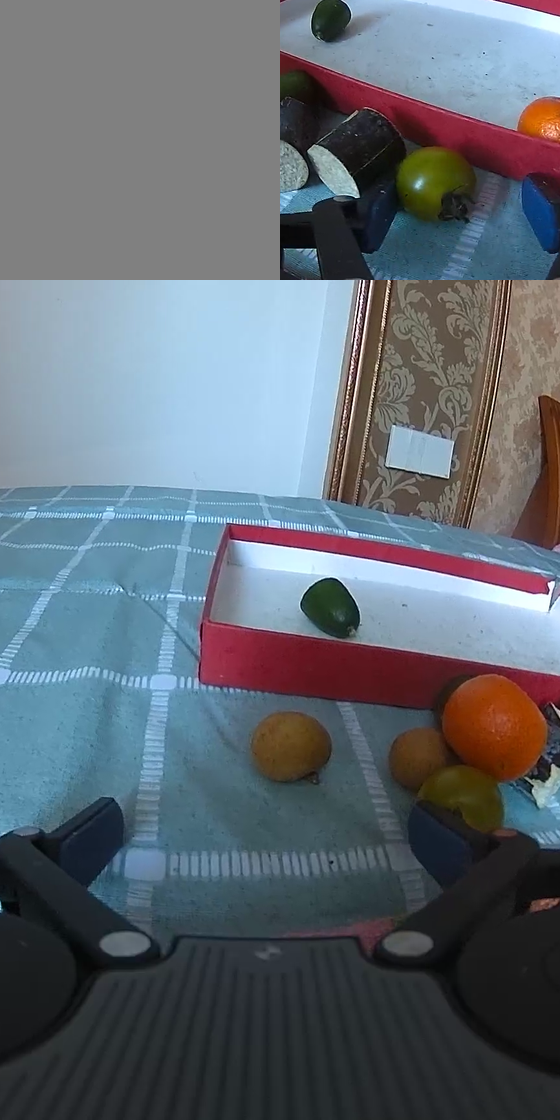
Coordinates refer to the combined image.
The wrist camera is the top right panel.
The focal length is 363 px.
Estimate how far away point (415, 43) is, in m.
0.288
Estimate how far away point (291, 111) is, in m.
0.164
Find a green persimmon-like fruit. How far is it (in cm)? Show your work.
Position in the image: (435, 181)
Opposite edges: (395, 184), (476, 184)
Size in pixels = 476 - 395 = 81 px
Real size ≈ 3.3 cm
Depth = focal length · real size / size in pixels = 363 · 3.3 / 81 = 14.8 cm
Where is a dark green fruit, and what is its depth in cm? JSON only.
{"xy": [331, 19], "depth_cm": 27.5}
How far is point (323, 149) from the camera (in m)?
0.146
